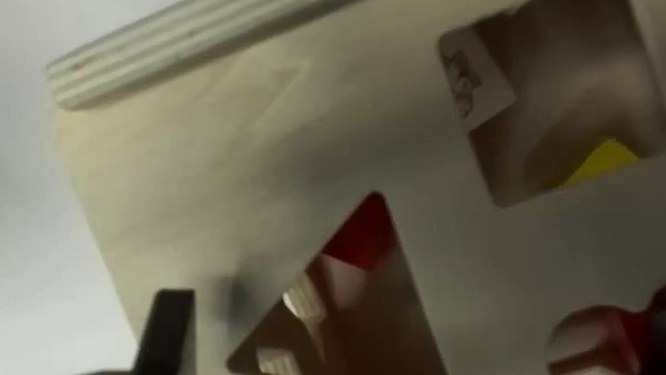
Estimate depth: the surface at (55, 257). 31.7 cm.
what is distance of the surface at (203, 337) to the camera Depth: 17.4 cm.
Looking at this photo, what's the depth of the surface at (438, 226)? About 16.7 cm.
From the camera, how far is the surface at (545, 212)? That's 16.4 cm.
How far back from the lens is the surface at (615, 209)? Depth: 16.2 cm.
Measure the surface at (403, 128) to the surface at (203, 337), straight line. Around 6.0 cm, point to point.
